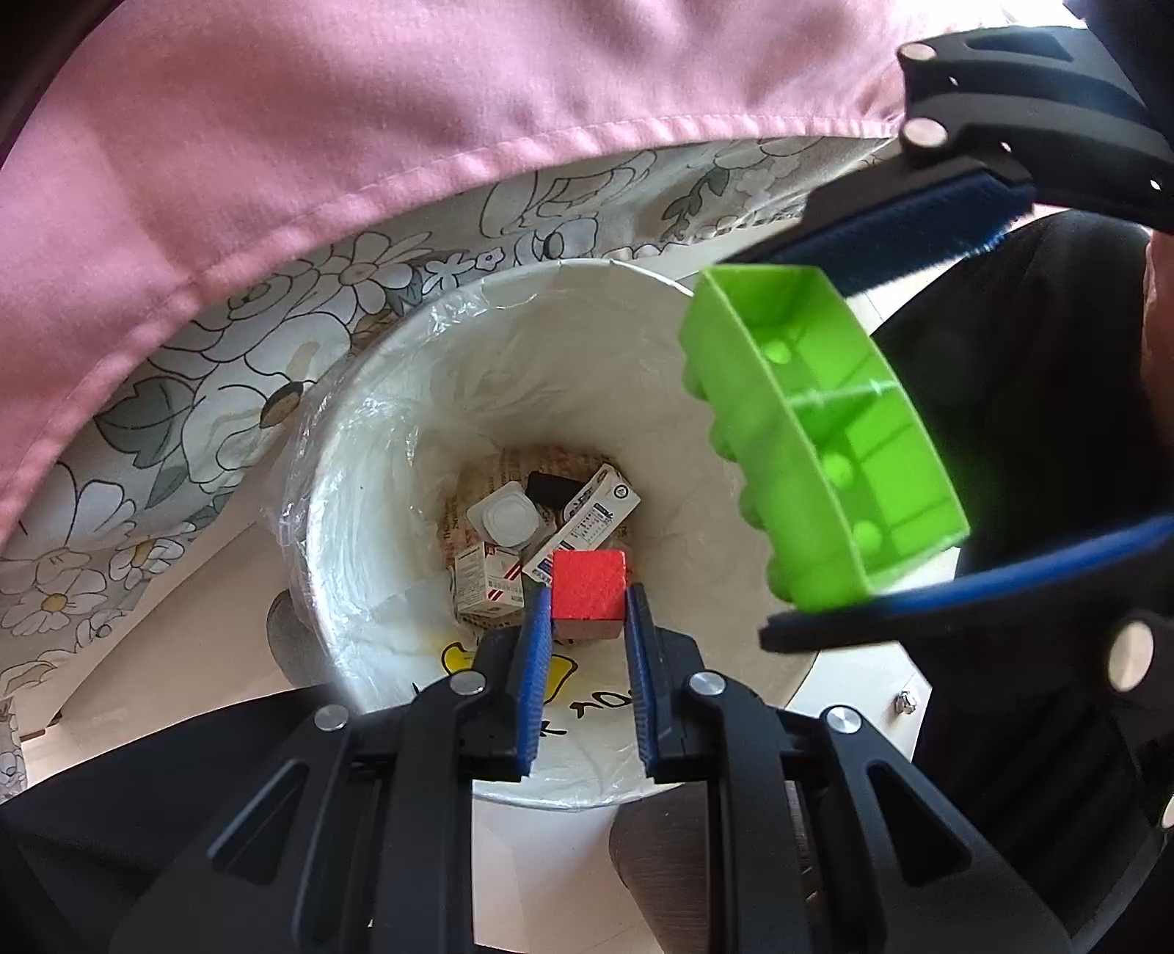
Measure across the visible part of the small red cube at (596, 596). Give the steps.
Actual size ≈ 2.0 cm
Edge pixels: (551, 596), (624, 596)
Size in the image = 624 - 551 = 73 px
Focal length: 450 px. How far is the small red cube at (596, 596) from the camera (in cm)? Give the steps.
Depth = focal length × actual size / size in the image = 450 × 2.0 / 73 = 12.3 cm
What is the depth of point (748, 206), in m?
0.200
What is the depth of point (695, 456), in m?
0.291
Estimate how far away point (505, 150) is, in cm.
7.3
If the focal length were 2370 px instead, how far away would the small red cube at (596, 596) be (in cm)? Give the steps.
Depth = focal length × actual size / size in the image = 2370 × 2.0 / 73 = 64.9 cm
